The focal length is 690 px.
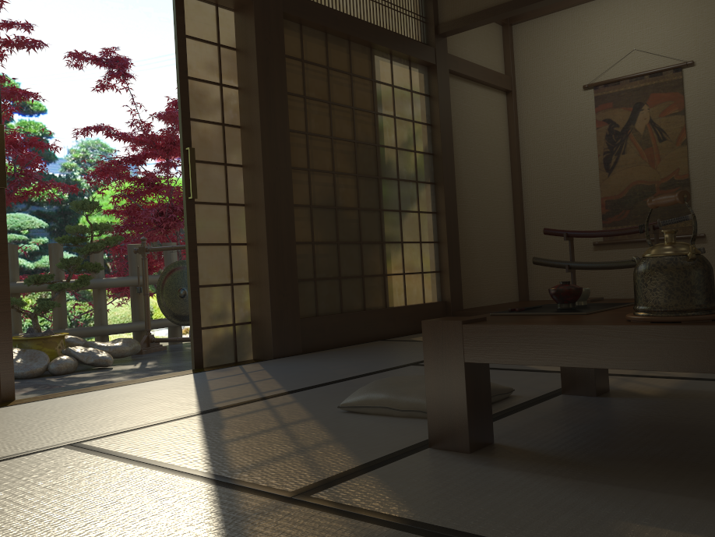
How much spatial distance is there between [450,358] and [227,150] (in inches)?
112

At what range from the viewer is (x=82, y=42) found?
9.95 m

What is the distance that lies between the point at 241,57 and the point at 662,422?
3339 millimetres

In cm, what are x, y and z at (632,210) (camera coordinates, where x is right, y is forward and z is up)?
(247, 622, 52)

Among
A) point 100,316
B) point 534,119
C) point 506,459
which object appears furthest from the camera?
point 534,119

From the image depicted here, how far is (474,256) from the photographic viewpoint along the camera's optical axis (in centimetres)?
629

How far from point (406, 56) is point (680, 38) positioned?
2416 mm

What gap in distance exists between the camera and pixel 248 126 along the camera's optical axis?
4.33m

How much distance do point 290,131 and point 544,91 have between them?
3236 millimetres

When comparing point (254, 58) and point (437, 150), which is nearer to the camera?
point (254, 58)

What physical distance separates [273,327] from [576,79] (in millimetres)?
4050

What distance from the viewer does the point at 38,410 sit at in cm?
286

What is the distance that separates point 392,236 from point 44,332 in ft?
9.19

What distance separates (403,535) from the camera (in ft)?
4.22

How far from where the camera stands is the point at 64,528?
1.42m

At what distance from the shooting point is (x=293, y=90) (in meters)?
4.63

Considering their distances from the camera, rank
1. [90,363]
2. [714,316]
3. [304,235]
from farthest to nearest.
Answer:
1. [90,363]
2. [304,235]
3. [714,316]

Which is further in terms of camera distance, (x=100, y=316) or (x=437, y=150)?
(x=100, y=316)

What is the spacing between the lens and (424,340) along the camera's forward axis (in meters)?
1.90

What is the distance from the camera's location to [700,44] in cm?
583

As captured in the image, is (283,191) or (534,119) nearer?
(283,191)

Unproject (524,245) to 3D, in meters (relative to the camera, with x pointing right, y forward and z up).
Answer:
(1.66, 6.89, 0.23)

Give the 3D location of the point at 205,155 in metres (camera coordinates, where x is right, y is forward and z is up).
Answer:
(-0.93, 4.18, 0.69)
